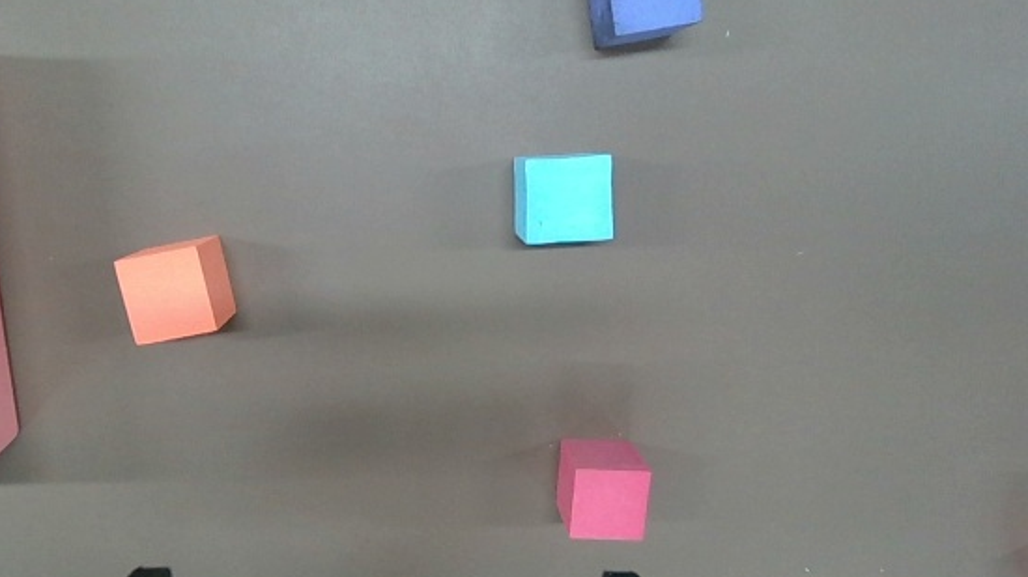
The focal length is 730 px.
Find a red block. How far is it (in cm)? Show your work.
Location: (602, 473)
Opposite edges: (604, 439), (604, 538)
Size in the image = 538 - 439 = 99 px
Real size ~ 7.9 cm
Distance from the camera = focal length * real size / size in the image = 730 * 7.9 / 99 = 58.3 cm
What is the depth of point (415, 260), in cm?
57.0
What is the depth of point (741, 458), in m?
0.615
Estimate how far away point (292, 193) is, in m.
0.556
